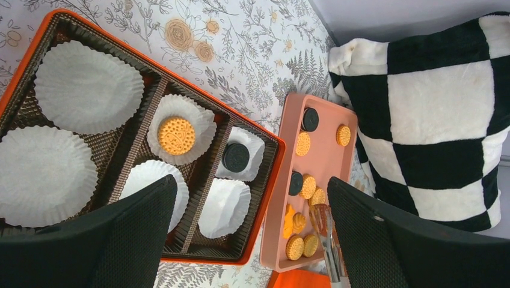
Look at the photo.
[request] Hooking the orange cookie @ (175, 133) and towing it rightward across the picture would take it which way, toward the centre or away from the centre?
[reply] toward the centre
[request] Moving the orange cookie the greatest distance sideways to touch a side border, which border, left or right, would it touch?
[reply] right
